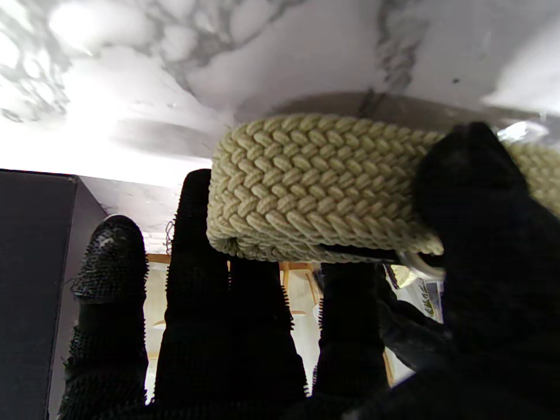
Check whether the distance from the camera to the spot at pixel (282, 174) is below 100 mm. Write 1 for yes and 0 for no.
1
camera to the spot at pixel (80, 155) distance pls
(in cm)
approx. 12.9 cm
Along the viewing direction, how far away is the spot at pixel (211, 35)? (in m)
approx. 0.070 m
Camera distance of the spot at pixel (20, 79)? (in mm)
approx. 81 mm
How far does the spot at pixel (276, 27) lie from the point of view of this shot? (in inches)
approx. 2.7 in
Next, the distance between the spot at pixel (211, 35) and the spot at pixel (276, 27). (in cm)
approx. 1.4 cm
